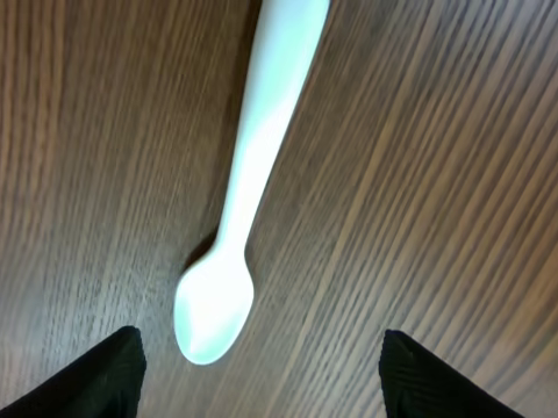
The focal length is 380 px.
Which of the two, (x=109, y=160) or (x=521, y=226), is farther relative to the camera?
(x=521, y=226)

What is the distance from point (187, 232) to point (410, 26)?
11.8 centimetres

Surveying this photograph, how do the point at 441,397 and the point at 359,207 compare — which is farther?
the point at 359,207

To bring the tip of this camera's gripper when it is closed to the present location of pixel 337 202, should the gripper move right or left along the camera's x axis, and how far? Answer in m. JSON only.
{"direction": "right", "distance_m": 0.029}

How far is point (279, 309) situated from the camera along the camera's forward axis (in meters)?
0.177

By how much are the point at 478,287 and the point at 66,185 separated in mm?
192

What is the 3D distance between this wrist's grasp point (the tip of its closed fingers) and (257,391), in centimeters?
11.7

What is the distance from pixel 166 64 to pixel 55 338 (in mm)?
134

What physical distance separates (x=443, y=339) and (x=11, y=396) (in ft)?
0.720

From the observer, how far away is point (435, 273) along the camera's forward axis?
18.0cm

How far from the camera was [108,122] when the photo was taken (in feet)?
0.458

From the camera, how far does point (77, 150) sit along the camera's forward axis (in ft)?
0.466

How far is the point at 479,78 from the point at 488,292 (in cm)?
10.3

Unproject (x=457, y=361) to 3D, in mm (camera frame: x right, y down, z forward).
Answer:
(95, 81, 204)

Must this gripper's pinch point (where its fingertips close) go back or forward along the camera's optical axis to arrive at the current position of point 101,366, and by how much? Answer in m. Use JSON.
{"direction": "back", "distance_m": 0.025}

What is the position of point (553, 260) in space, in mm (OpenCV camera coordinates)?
(132, 25, 186)

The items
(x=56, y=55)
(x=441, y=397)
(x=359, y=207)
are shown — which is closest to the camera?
(x=441, y=397)

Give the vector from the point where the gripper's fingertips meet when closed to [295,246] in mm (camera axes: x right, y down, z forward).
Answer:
(12, -18, 71)

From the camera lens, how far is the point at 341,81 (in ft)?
0.469

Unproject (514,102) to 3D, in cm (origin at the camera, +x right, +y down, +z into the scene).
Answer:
(9.4, -4.3, 15.4)

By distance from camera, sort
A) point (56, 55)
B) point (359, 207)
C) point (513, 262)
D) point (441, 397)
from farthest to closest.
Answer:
point (513, 262)
point (359, 207)
point (56, 55)
point (441, 397)

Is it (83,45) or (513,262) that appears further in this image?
(513,262)

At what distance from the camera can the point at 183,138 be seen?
0.145 meters

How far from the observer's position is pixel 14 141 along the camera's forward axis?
0.453ft

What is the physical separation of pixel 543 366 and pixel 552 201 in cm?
10.1

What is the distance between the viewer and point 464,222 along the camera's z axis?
0.172 m

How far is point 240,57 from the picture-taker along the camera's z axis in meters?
0.135
